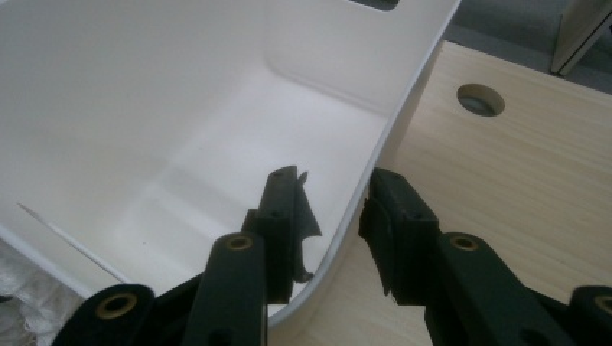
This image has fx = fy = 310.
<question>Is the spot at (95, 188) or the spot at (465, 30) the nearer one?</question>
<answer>spot at (95, 188)</answer>
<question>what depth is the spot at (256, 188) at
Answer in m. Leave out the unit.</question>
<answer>0.255</answer>
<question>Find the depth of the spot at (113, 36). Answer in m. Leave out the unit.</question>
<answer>0.223</answer>
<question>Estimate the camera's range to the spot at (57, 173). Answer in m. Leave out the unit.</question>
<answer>0.215</answer>
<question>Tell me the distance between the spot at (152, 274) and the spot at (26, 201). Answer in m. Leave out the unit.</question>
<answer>0.092</answer>
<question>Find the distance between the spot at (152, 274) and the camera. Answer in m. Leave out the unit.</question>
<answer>0.216</answer>
